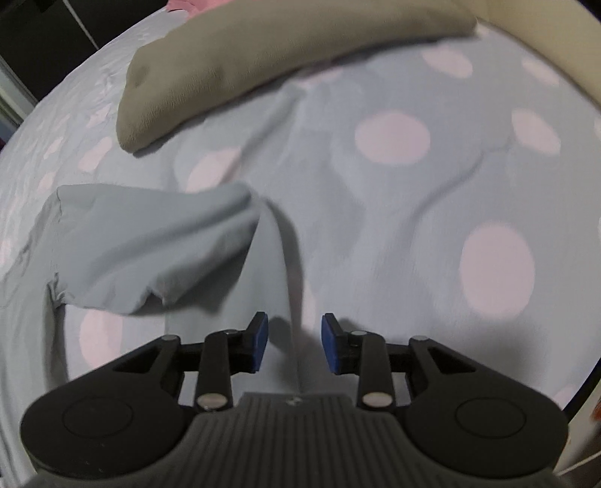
* **distance from the tan garment at (263, 56) to the sleeve at (150, 255) (centimetres):** 24.3
* **closer: the tan garment at (263, 56) or the surface at (366, 170):** surface at (366, 170)
* **the sleeve at (150, 255) distance from viewpoint (centimetres):** 23.0
